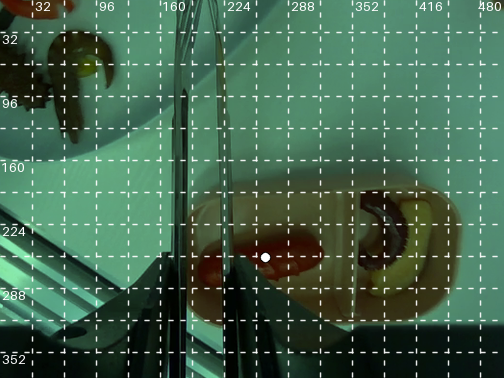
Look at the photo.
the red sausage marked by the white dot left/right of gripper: Right.
